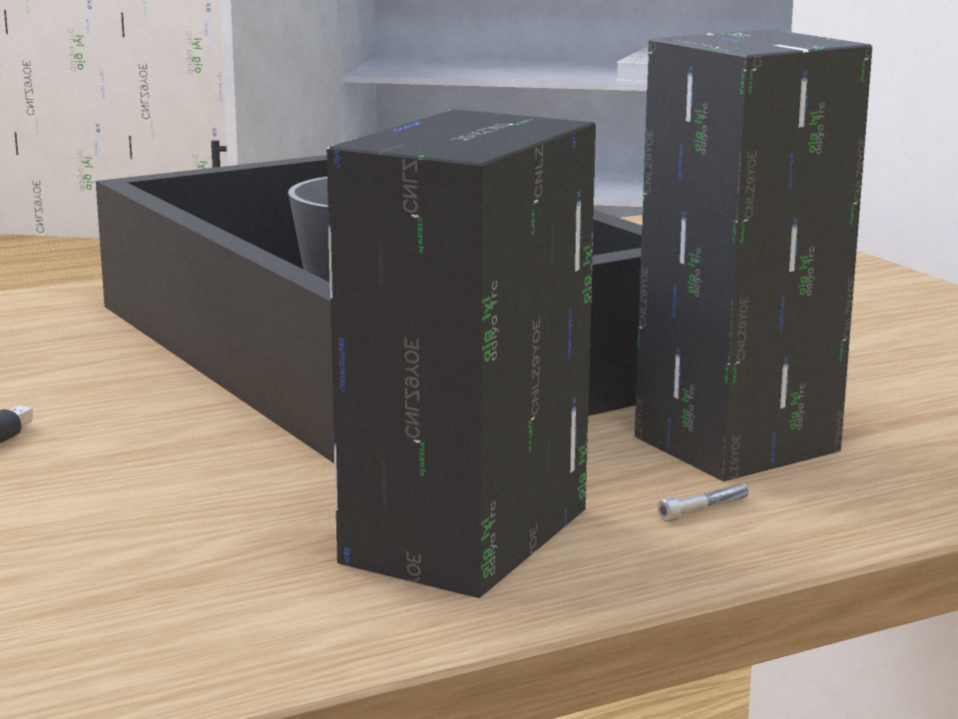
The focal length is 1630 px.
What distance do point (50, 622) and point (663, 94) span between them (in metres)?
0.33

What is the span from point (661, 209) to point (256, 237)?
1.134ft

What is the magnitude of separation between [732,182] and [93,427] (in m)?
0.32

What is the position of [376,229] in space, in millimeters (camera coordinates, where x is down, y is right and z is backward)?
(-46, -36, -572)

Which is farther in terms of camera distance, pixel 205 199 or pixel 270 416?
pixel 205 199

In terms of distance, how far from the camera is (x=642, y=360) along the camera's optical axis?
0.74 m

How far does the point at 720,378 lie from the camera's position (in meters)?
0.69

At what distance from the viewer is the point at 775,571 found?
0.62 metres

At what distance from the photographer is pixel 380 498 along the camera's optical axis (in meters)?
0.60

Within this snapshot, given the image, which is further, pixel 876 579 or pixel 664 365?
pixel 664 365

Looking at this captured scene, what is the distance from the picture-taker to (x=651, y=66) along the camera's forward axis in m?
0.70

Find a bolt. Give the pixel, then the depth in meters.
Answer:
(700, 501), 0.667 meters

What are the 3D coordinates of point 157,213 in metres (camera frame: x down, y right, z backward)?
(-0.077, -0.169, -0.855)

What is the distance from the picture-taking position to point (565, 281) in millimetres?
619

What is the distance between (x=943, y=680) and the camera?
45.72 inches

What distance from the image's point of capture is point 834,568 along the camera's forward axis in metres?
0.62

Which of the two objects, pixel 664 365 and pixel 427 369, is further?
pixel 664 365

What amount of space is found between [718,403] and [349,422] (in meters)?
0.18
